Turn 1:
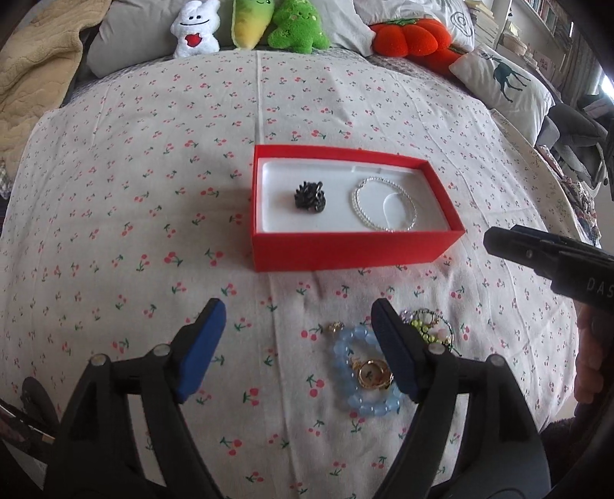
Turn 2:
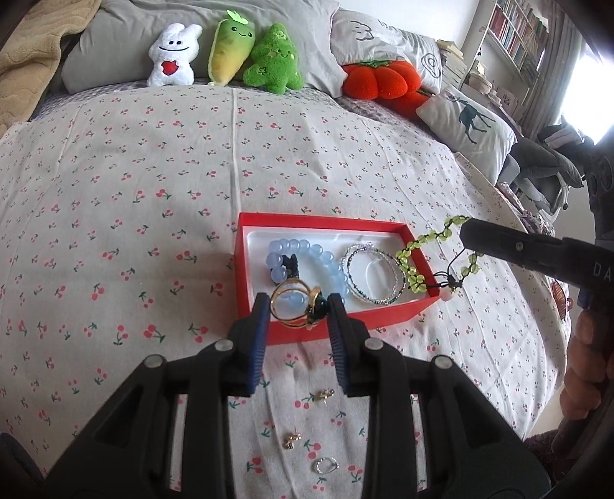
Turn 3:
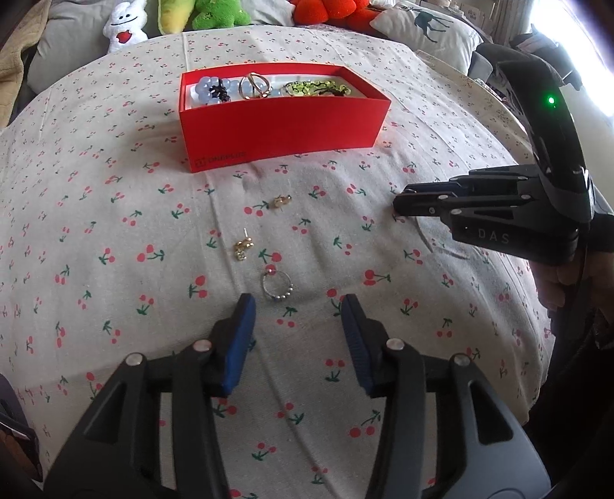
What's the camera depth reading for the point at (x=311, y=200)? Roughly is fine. Its depth is about 7 inches.
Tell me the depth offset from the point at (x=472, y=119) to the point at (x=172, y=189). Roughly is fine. I'd say -7 inches.
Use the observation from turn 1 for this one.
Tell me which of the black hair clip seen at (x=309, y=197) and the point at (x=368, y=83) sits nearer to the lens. I'd say the black hair clip seen at (x=309, y=197).
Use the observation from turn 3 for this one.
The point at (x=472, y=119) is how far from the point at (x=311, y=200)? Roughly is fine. Just about 18 inches.
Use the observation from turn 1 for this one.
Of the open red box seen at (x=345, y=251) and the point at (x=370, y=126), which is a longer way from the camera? the point at (x=370, y=126)
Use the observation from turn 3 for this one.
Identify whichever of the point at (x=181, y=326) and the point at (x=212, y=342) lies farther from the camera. the point at (x=181, y=326)
